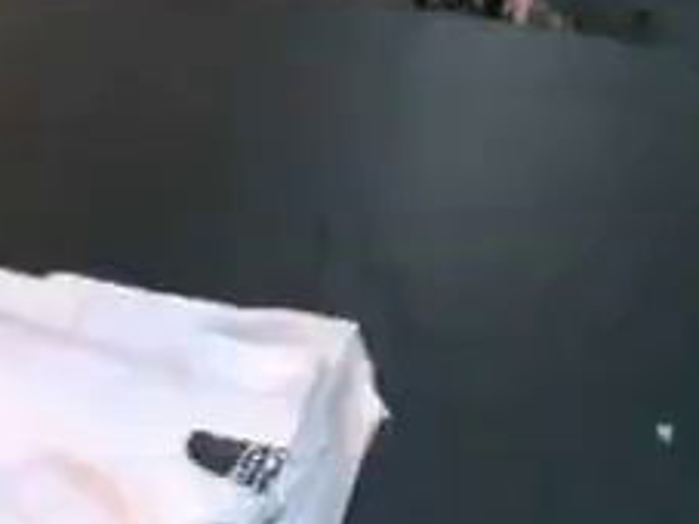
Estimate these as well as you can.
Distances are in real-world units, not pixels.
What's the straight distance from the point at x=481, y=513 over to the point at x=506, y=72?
308 millimetres
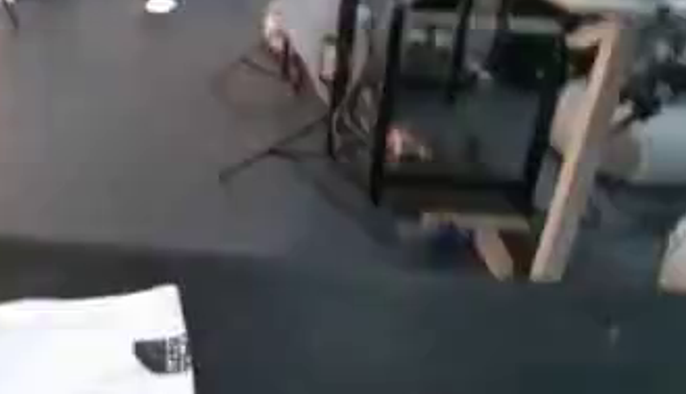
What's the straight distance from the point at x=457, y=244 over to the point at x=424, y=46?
1813 millimetres
